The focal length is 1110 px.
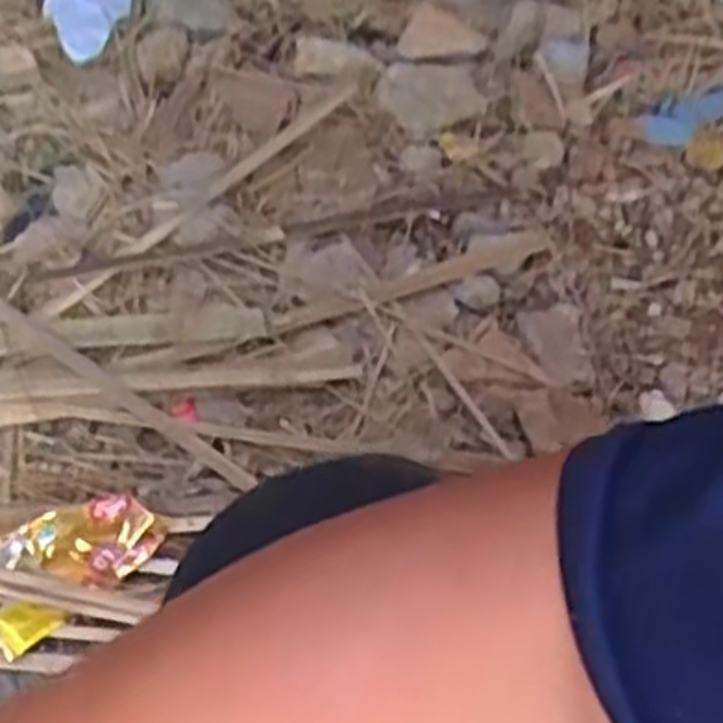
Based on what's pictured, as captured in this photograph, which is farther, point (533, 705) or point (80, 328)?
point (80, 328)

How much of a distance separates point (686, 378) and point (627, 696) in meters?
0.713

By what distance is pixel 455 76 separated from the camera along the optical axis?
1136mm

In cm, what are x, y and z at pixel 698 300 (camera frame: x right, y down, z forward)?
(30.2, -5.4, 100.7)

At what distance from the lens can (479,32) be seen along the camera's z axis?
3.842 ft

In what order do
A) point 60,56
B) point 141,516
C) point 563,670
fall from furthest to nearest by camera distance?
point 60,56 → point 141,516 → point 563,670

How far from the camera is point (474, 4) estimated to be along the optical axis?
3.997 ft

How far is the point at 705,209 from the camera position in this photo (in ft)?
3.513

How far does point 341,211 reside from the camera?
103.0 cm

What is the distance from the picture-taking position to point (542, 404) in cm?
89.3

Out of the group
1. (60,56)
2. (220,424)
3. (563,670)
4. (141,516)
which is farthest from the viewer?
(60,56)

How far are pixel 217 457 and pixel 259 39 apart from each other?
0.545 m

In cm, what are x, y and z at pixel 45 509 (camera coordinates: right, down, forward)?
(-24.3, 11.4, 84.2)

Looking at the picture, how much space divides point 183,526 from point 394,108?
19.17 inches

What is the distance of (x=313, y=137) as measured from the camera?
1.080 meters

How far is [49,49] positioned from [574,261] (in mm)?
602

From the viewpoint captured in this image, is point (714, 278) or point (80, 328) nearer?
point (80, 328)

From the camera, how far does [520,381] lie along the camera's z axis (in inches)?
36.08

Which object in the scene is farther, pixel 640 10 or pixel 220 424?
pixel 640 10

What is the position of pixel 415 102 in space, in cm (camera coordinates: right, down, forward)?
(5.2, -24.9, 109.5)

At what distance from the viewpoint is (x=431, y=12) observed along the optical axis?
1.202 metres

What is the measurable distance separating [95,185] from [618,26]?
0.625 meters

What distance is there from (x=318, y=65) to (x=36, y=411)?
0.487 metres
